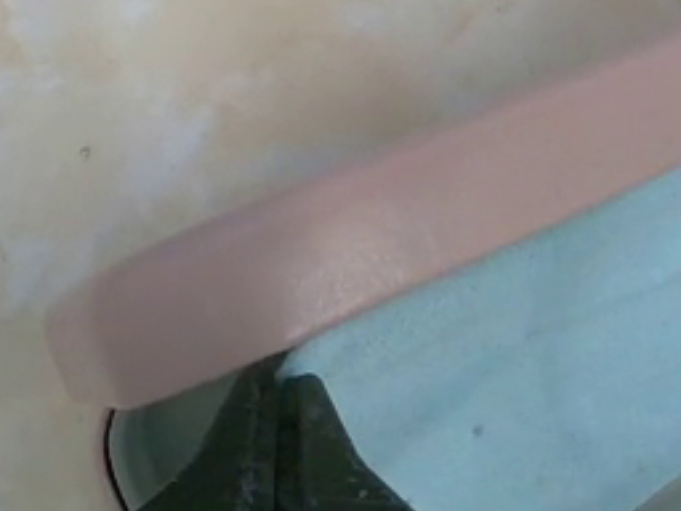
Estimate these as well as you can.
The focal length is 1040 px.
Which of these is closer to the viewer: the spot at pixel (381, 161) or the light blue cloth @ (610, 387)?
the spot at pixel (381, 161)

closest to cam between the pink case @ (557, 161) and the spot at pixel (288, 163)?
the pink case @ (557, 161)

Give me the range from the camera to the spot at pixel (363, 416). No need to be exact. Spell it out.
sixteen centimetres

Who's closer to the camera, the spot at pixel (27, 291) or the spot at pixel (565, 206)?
the spot at pixel (565, 206)

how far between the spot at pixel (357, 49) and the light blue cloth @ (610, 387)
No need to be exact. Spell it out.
eight centimetres

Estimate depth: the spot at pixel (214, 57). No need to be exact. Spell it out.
nineteen centimetres

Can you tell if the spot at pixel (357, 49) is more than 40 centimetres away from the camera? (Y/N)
N

